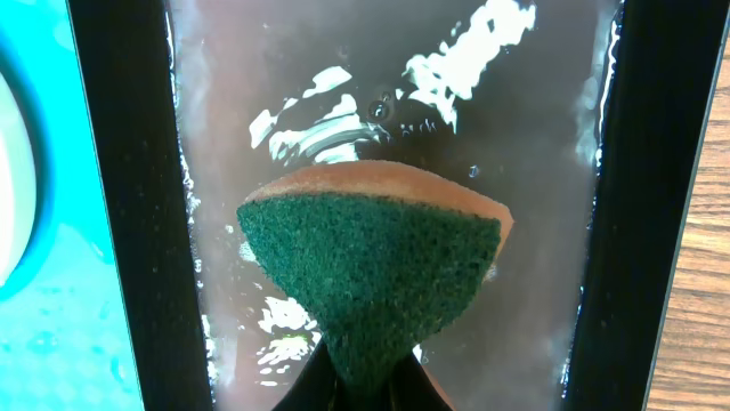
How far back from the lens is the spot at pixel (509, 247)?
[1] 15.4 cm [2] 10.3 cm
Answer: [1]
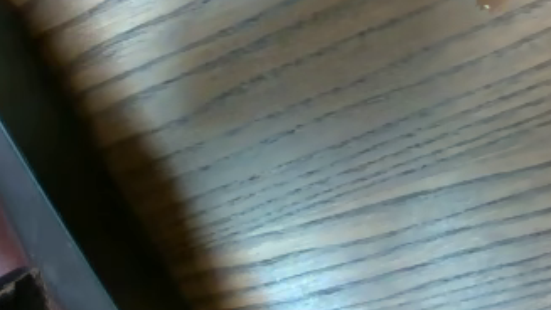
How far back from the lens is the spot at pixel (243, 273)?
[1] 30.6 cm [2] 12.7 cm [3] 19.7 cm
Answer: [3]
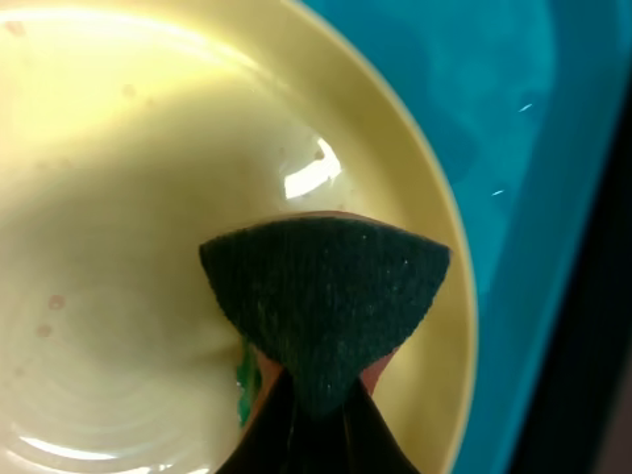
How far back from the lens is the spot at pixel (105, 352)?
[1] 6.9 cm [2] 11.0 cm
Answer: [2]
